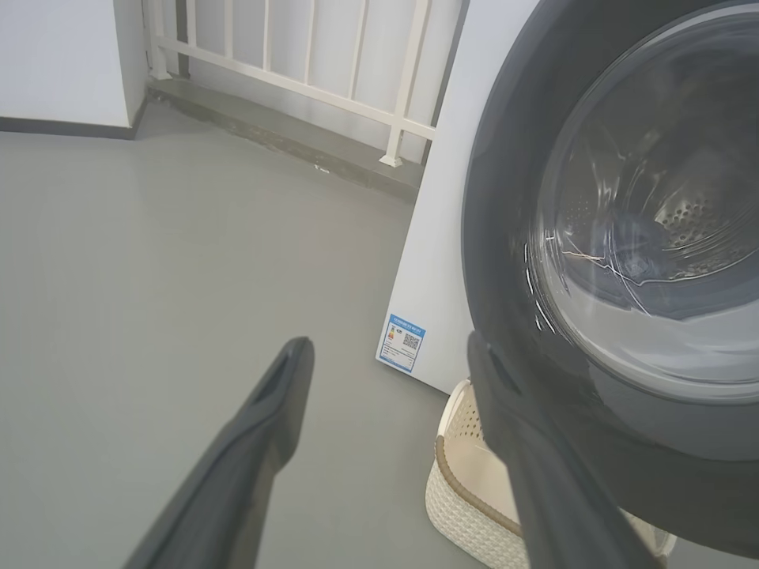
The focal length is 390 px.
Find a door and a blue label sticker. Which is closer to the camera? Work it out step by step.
Door: pixel (511, 197), depth ≈ 46.4 cm
Blue label sticker: pixel (402, 341), depth ≈ 66.5 cm
Comparison: 46.4 < 66.5
Closer: door
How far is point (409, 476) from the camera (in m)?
0.543
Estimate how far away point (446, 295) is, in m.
0.588
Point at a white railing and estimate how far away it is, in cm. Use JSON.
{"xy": [307, 70], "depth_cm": 121.5}
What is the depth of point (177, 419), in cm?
52.9
